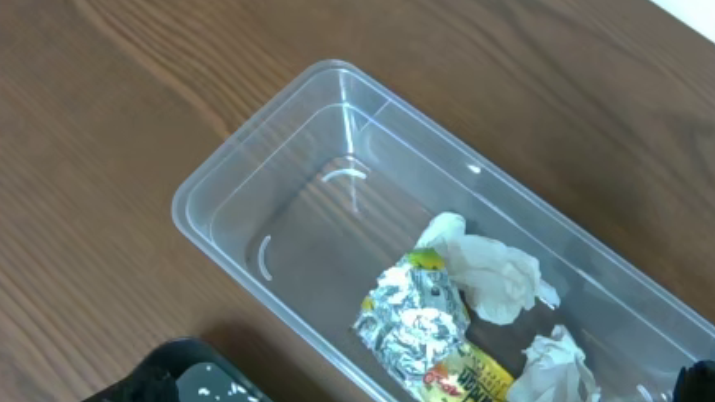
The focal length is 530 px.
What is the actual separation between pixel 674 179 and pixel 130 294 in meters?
0.404

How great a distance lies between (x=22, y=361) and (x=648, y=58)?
0.515m

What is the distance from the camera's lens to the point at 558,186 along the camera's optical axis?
389 millimetres

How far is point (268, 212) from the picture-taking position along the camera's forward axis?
378 mm

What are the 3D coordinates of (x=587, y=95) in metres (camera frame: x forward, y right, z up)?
(0.420, 0.190, 0.087)

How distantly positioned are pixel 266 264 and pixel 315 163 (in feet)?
0.256

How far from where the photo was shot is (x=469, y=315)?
1.140 ft

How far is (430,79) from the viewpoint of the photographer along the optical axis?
0.428 metres

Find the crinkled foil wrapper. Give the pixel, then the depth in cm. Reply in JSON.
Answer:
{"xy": [418, 325], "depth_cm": 31.2}

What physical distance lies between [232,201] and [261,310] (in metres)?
0.081

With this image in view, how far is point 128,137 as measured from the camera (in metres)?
0.412

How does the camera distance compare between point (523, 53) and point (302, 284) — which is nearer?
point (302, 284)

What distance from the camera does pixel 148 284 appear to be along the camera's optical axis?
0.369 meters

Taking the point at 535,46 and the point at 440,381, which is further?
the point at 535,46

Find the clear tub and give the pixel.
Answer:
(309, 123)

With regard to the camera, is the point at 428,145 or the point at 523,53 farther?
the point at 523,53

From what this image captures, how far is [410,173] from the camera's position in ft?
1.177

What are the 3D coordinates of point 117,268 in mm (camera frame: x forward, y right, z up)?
(374, -157, -45)

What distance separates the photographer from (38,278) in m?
0.373
